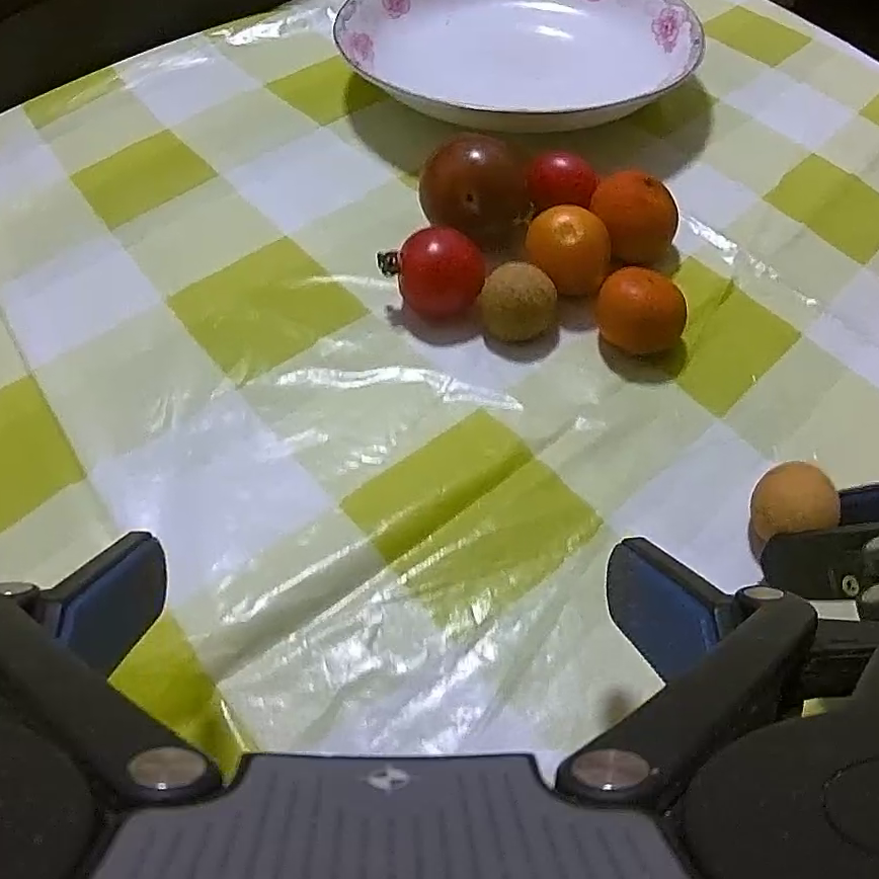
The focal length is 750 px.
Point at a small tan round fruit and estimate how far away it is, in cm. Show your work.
Position in the image: (518, 299)
Endpoints: (517, 261), (517, 341)
Size in pixels = 341 - 261 = 80 px
Physical size ≈ 2.6 cm
Distance = focal length × physical size / size in pixels = 750 × 2.6 / 80 = 24.4 cm
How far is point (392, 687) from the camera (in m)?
0.18
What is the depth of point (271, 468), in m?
0.22
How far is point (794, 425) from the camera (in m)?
0.22
